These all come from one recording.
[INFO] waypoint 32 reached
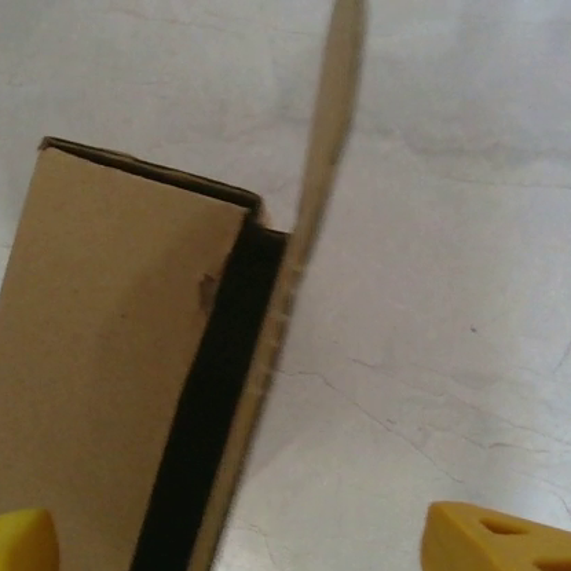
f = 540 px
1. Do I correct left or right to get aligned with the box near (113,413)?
Left
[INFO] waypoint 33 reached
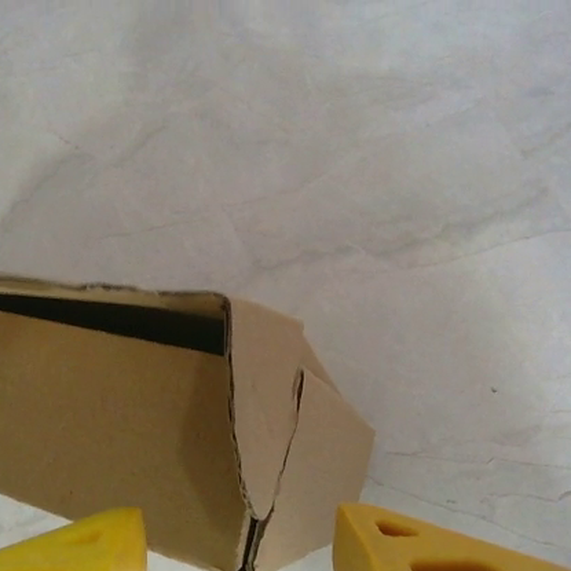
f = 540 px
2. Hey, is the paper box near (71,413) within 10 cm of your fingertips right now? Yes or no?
Yes
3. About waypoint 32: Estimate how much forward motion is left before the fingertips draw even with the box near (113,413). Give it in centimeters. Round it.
About 3 cm
